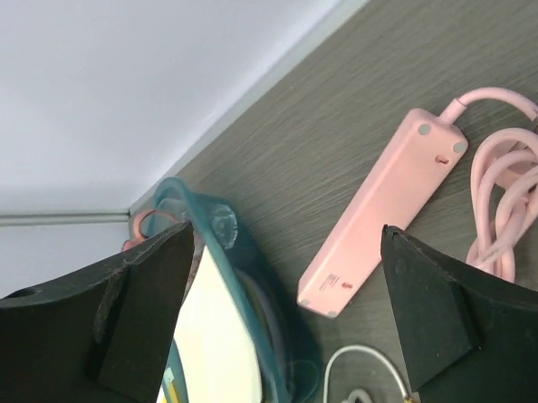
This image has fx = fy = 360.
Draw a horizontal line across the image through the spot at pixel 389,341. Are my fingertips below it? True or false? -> False.
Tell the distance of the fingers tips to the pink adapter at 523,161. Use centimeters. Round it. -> The gap between the jaw tips and the pink adapter at 523,161 is about 15 cm.
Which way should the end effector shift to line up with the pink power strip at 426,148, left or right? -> To reach the pink power strip at 426,148, the hand has to go right.
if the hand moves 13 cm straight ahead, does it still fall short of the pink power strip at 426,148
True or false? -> false
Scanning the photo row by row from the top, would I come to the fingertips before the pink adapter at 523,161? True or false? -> False.
